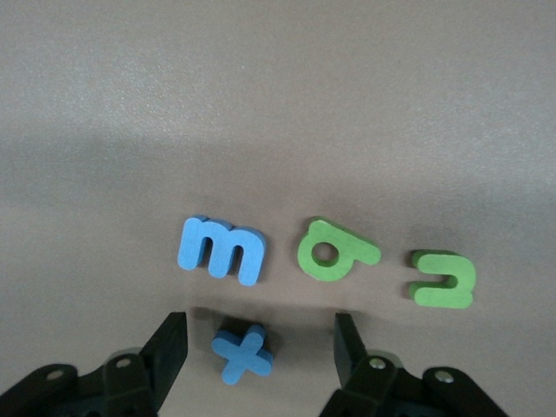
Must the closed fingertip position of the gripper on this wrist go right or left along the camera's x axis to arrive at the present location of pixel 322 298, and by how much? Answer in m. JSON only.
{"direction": "right", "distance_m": 0.029}

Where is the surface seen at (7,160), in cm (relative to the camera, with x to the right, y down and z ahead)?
(-12.7, -2.4, 15.5)

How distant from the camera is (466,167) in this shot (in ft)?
0.454

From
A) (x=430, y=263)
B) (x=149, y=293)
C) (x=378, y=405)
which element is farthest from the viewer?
(x=149, y=293)

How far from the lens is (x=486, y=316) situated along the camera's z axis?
0.148 m

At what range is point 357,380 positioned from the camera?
4.00 inches

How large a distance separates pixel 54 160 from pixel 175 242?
6.7 centimetres

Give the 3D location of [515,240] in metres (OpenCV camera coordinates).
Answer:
(0.100, 0.012, 0.141)

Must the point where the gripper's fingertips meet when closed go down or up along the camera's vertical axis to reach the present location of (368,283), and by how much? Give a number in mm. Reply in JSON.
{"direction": "up", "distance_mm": 30}

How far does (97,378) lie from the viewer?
0.363ft

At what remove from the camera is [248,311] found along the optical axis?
157 mm

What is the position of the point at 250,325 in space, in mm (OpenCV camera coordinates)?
(-14, 53, 158)

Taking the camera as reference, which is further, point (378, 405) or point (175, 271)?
point (175, 271)

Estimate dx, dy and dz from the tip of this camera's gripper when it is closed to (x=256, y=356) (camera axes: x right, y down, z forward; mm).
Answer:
(-1, 3, -13)

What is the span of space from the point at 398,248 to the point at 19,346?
0.631 ft

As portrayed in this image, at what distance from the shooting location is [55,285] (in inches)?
6.42

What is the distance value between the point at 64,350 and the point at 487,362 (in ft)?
0.667

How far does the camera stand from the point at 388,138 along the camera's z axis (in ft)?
0.457

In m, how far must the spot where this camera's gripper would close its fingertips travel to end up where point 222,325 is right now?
0.020

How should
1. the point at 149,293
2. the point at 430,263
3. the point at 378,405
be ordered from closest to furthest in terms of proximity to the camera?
the point at 378,405, the point at 430,263, the point at 149,293

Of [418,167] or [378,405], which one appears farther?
[418,167]

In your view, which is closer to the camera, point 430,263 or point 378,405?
point 378,405

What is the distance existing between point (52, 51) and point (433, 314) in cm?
20.4

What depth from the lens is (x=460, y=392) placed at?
9.6cm

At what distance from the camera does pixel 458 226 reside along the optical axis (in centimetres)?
14.3

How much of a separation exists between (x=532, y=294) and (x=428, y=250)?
1.96 inches

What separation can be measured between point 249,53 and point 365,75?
1.90 inches
